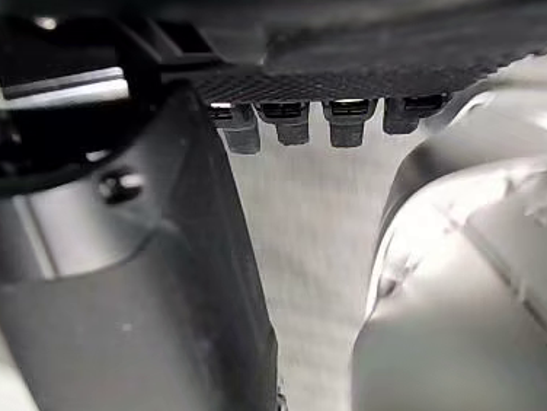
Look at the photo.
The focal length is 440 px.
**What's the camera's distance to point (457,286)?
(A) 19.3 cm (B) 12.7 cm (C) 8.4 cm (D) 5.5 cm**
(B)

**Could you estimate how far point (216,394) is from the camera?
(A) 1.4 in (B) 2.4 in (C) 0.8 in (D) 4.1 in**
(B)

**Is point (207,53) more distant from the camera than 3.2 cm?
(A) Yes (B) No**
(A)

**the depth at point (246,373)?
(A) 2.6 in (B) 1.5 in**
(A)

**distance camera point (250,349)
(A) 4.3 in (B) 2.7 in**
(B)

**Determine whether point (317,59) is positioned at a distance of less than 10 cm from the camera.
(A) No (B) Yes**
(B)

